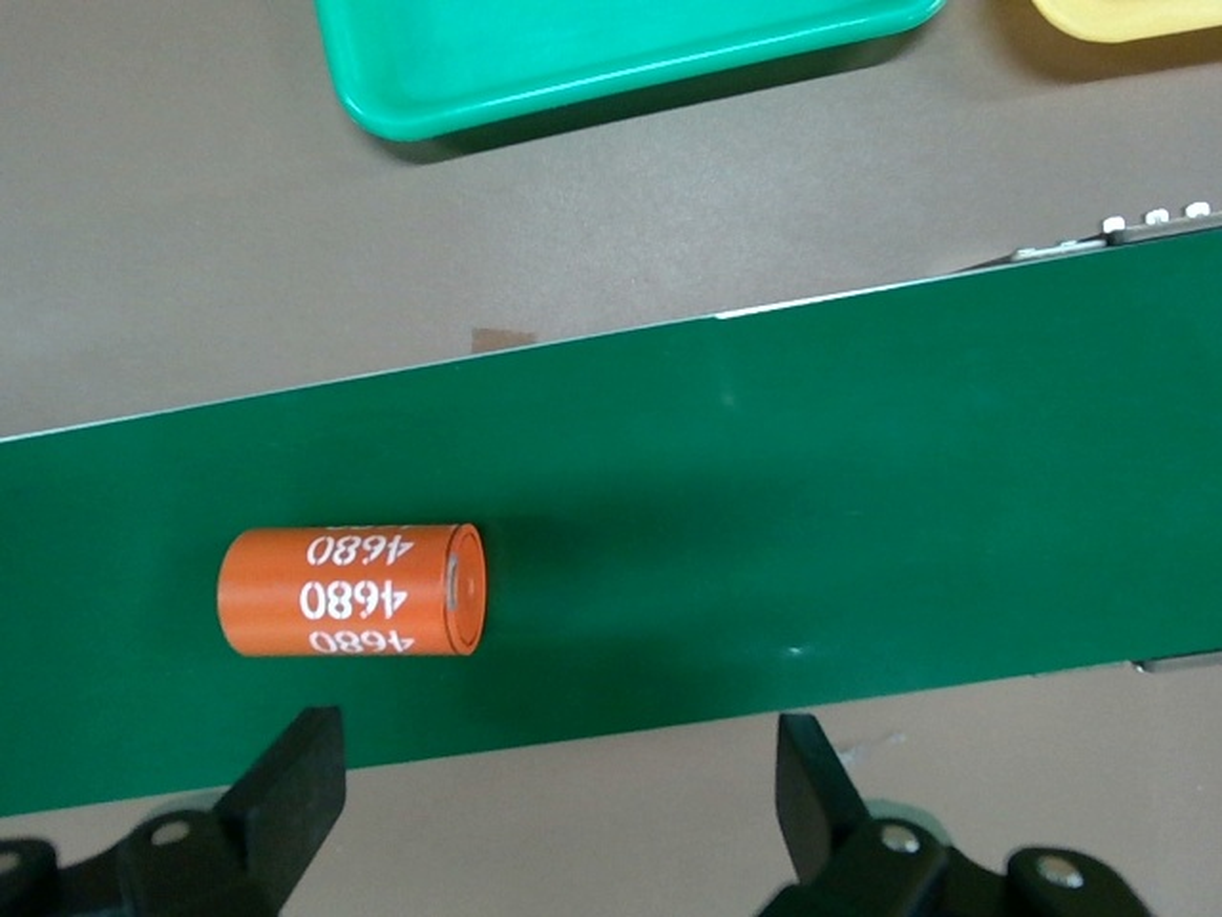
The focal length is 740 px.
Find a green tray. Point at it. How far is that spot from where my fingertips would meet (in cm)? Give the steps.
Where the fingertips would meet: at (567, 730), depth ≈ 16.4 cm
Green tray: at (940, 482), depth ≈ 26.5 cm
Ahead = object depth - fingertip depth = 26.5 - 16.4 = 10.1 cm
Right of the fingertips ≈ 12.7 cm
Down from the fingertips ≈ -5.2 cm
Distance = √(ahead² + right² + down²) = √(10.1² + 12.7² + (-5.2)²) = 17.0 cm
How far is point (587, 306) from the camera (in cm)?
32.9
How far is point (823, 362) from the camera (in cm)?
26.1
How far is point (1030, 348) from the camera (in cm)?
25.7
